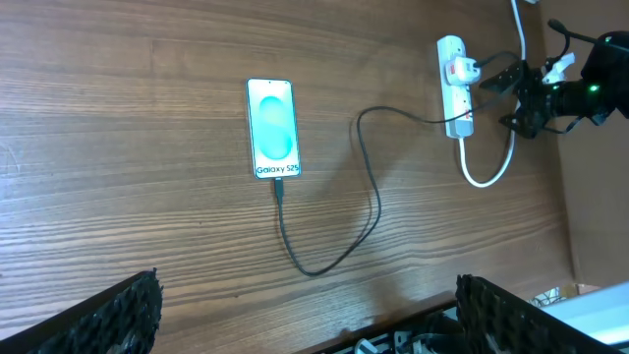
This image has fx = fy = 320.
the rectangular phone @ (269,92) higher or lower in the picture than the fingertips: higher
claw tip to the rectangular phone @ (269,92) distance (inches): 16
